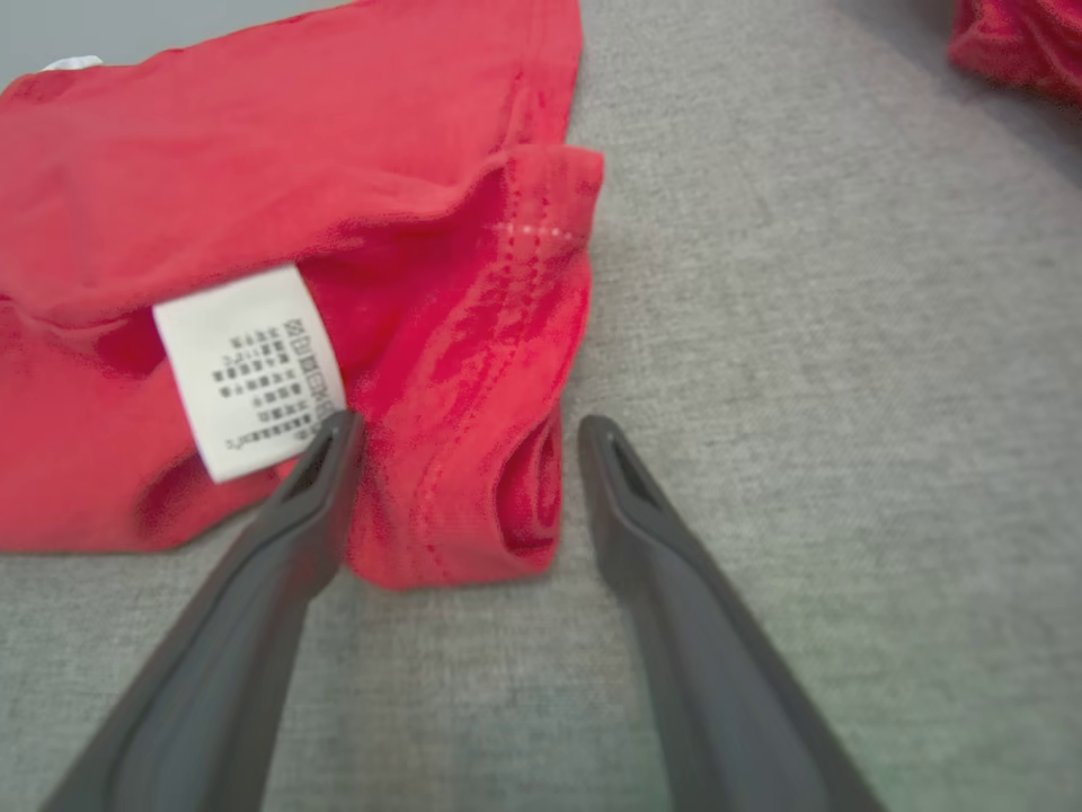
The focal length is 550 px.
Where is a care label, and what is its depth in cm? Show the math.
Location: (249, 368)
Edges: (227, 284), (284, 459)
Apparent size = sqrt((284 - 227)^2 + (459 - 284)^2) = 184 px
True size: about 3.1 cm
Depth = focal length * true size / apparent size = 550 * 3.1 / 184 = 9.3 cm
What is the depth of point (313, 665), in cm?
8.9
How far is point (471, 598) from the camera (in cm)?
8.9
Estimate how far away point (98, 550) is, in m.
0.108
